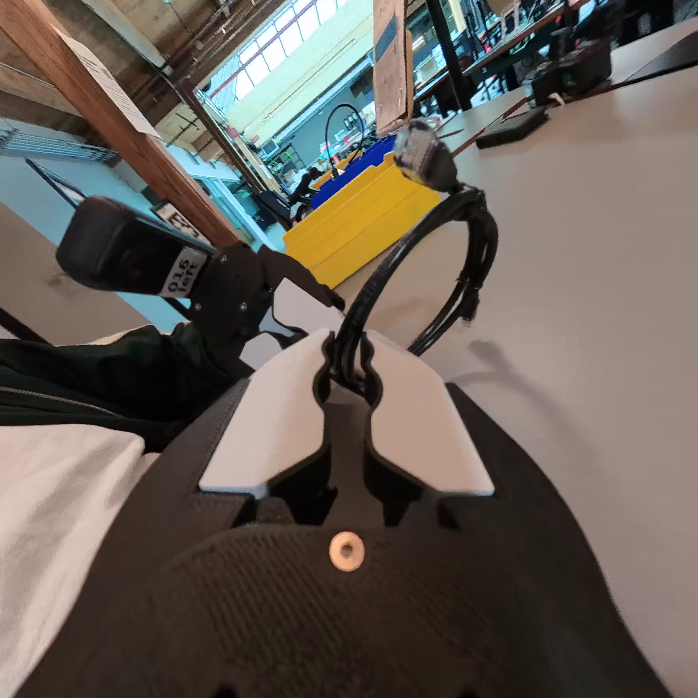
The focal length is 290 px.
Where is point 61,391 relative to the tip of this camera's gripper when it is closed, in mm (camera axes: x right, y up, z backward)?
(-315, -54, -175)

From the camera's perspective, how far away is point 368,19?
488.5 centimetres

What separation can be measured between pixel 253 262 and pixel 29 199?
4805 millimetres

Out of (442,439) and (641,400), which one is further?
(641,400)

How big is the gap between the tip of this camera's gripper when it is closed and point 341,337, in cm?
1.1

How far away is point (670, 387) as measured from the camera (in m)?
0.143

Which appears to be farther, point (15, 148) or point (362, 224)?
point (15, 148)

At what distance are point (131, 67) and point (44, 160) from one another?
1919mm

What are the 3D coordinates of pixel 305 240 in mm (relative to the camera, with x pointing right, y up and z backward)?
(-69, 172, -463)

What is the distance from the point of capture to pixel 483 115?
0.797 metres

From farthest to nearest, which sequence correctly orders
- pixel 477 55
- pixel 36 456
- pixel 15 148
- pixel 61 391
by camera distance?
pixel 15 148 → pixel 477 55 → pixel 61 391 → pixel 36 456

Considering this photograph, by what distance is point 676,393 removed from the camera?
0.461ft

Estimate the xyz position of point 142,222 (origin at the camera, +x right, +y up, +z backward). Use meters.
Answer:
(-0.103, 0.063, -0.146)

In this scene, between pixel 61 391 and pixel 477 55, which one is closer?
pixel 61 391

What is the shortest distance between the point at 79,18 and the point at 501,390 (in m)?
5.576

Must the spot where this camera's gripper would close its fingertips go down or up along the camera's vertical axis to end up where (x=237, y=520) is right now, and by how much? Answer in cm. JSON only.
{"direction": "down", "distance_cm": 4.2}

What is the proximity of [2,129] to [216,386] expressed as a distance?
4897 millimetres

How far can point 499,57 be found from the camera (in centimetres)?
216.1

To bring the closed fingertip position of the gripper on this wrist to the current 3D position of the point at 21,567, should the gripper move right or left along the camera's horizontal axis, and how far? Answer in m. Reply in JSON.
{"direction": "left", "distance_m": 0.203}

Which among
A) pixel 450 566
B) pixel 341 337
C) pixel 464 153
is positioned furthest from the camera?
pixel 464 153

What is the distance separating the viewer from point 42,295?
10.690ft

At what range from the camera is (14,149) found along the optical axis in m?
3.290

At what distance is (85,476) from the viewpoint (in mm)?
243

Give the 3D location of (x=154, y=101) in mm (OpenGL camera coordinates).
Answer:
(-3075, 3915, -4634)

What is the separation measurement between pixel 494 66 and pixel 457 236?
2885mm

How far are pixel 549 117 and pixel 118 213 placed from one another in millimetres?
673

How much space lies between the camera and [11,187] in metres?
3.083
